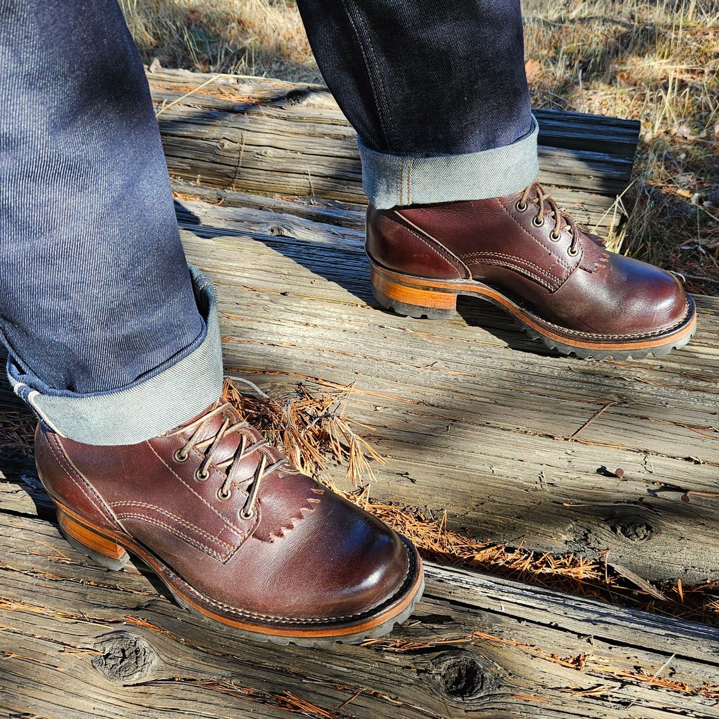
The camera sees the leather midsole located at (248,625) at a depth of 79.9 centimeters.
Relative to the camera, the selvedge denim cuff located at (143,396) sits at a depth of 78.1 centimeters.
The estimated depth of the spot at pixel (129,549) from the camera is 85.3 centimeters.
